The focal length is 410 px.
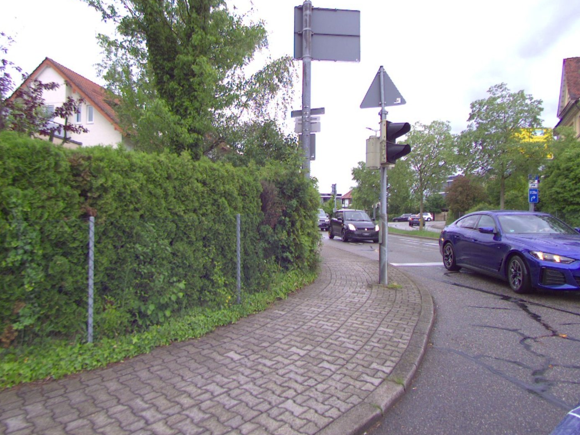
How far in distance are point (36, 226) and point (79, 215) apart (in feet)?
1.54

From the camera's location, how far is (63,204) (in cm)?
373

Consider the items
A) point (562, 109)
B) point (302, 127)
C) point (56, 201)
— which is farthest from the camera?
point (562, 109)

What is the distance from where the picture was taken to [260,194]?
6.94 metres

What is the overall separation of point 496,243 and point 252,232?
517 centimetres

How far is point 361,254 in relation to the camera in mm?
13181

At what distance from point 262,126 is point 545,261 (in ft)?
28.0

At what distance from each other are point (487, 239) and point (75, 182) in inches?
316

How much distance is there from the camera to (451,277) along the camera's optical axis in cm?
929

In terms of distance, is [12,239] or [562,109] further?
[562,109]

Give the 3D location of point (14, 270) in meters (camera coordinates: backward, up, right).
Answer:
(-3.48, -0.46, -2.46)

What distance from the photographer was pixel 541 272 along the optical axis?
7.32 meters

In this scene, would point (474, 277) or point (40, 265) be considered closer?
point (40, 265)

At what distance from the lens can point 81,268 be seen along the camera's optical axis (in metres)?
3.91

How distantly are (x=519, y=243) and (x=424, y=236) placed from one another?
649 inches

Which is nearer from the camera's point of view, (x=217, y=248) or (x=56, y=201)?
(x=56, y=201)

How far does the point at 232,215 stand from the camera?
579 cm

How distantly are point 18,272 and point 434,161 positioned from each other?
2440 cm

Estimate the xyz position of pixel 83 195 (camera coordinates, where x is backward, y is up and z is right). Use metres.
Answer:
(-4.06, 0.22, -2.13)

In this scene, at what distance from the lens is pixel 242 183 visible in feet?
20.6

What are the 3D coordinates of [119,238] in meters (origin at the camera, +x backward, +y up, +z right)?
(-4.25, -0.22, -1.82)

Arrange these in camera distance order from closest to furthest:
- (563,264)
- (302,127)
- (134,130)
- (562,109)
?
1. (563,264)
2. (134,130)
3. (302,127)
4. (562,109)

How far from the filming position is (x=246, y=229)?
20.7 feet
